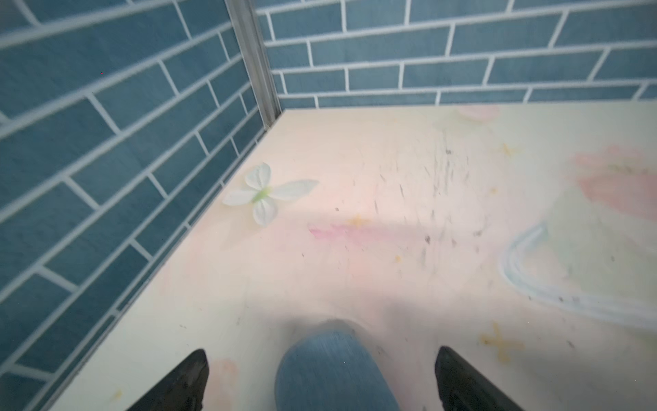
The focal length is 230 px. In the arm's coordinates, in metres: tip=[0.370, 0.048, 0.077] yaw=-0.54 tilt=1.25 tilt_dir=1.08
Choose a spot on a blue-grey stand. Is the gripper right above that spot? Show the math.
Blue-grey stand: at (334, 377)
Going straight down, the gripper lands at: (326, 383)
Error right in the picture ~ 0.004 m
Error up in the picture ~ 0.003 m
Picture right, in the arm's axes = (cos(yaw), sin(yaw)) = (cos(-0.54), sin(-0.54)) = (0.858, -0.514)
Picture up, in the arm's axes = (-sin(yaw), cos(yaw)) = (0.514, 0.858)
Move = error right * picture right + error up * picture up = 0.004 * (0.858, -0.514) + 0.003 * (0.514, 0.858) = (0.005, 0.001) m
Goal = tip + move = (0.370, 0.048) + (0.005, 0.001) = (0.375, 0.049) m
Length of the move = sqrt(0.005**2 + 0.001**2) = 0.005 m
Lined up (within 0.02 m)? 0.005 < 0.02, so yes
